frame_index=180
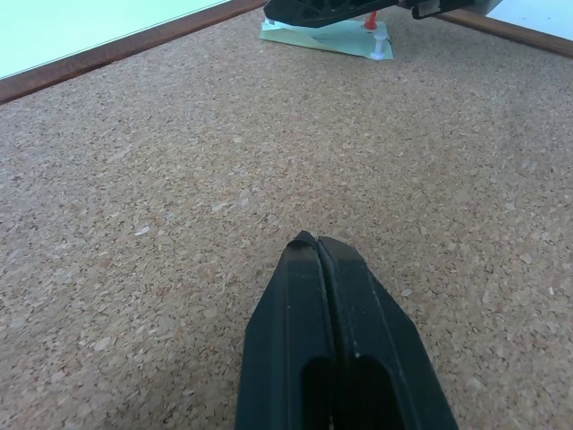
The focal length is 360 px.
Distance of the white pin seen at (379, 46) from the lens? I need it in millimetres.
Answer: 196mm
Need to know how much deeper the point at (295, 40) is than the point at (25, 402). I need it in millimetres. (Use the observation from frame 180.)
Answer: 119mm
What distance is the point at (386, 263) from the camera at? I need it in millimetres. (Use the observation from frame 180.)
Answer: 105mm
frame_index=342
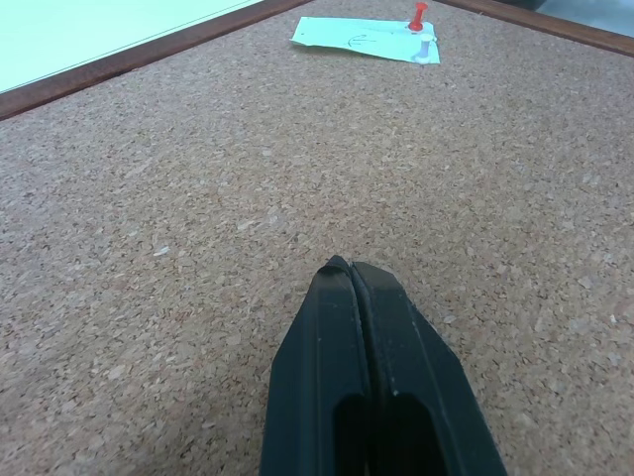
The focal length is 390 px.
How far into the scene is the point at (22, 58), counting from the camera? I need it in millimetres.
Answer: 216mm
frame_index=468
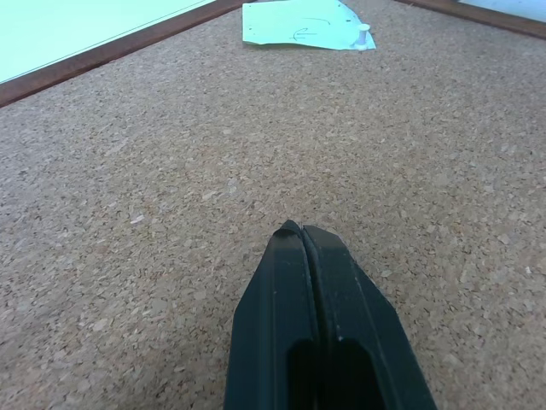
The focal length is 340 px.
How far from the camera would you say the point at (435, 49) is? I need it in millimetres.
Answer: 184mm
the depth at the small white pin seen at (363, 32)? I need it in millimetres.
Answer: 192mm
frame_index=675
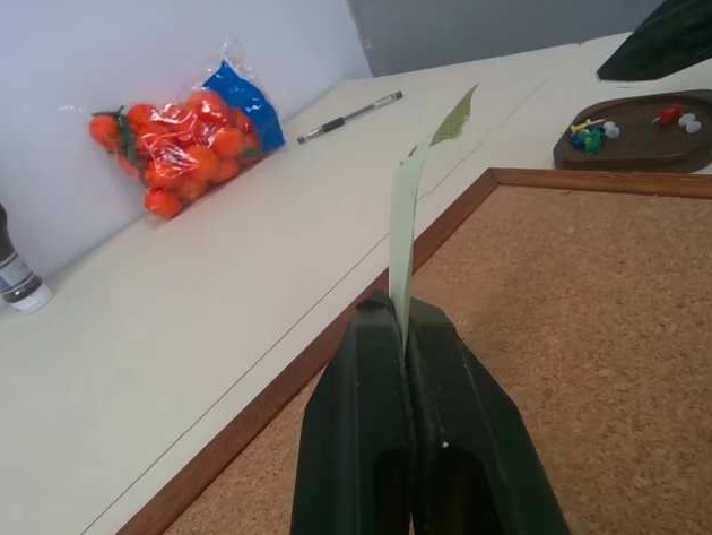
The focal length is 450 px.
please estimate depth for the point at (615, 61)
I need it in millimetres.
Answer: 253mm
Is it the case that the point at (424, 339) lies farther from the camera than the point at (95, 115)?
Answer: nope
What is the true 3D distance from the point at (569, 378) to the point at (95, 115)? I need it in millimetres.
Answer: 553mm
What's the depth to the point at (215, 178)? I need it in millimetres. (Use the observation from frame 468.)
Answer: 125mm
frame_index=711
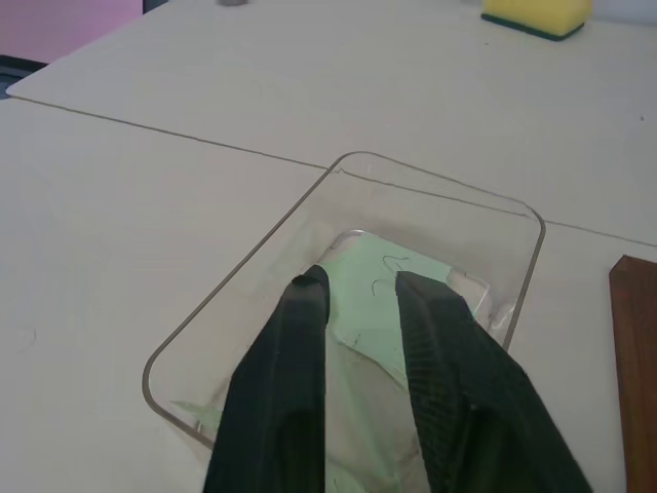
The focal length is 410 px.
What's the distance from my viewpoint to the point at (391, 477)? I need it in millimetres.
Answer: 148mm
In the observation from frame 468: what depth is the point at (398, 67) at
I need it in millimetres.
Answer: 173mm
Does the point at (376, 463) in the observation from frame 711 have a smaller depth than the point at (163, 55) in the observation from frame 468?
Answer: yep
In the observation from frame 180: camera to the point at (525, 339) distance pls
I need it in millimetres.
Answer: 91mm
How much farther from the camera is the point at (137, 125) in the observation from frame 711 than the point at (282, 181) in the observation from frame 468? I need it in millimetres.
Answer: 195mm
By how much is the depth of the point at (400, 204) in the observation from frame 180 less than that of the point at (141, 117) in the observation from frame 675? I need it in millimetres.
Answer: 381mm
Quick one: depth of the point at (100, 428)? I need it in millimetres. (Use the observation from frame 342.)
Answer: 83mm
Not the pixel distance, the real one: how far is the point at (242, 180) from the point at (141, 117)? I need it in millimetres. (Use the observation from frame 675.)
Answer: 130mm
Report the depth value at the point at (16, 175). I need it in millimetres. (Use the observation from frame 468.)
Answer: 128mm
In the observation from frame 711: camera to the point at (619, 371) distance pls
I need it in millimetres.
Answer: 176mm
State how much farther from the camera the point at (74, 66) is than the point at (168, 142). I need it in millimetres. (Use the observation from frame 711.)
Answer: 88mm
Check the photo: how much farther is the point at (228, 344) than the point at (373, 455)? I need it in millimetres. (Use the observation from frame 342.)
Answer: 33mm
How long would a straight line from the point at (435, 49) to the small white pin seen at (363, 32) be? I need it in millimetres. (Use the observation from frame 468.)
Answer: 41mm
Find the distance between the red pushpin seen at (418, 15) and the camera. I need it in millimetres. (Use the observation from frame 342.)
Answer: 213mm
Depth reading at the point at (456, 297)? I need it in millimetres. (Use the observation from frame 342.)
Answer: 103mm
